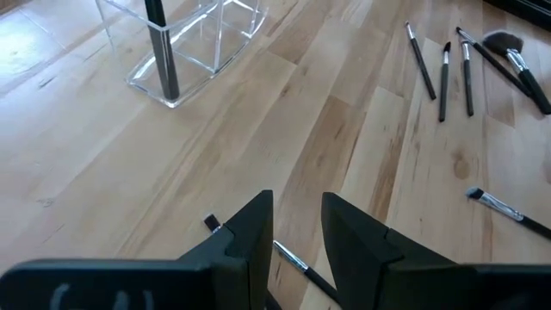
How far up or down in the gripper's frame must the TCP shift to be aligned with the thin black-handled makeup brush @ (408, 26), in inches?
Shift 3.8 in up.

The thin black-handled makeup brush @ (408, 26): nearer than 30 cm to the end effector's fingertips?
No

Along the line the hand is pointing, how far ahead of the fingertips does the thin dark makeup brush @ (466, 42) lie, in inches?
The thin dark makeup brush @ (466, 42): 13.4 in.

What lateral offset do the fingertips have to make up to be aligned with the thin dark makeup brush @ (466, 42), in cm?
26.5 cm to the right.

